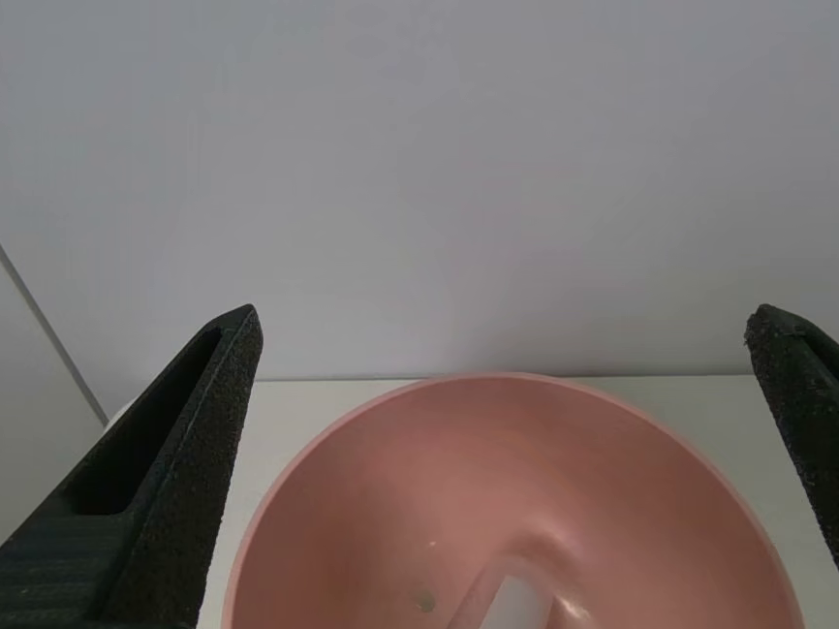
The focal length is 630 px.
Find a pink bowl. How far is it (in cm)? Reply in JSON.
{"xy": [508, 524], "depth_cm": 24.0}
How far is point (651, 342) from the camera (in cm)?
31.2
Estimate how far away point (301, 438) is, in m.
0.29
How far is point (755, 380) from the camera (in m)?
0.32
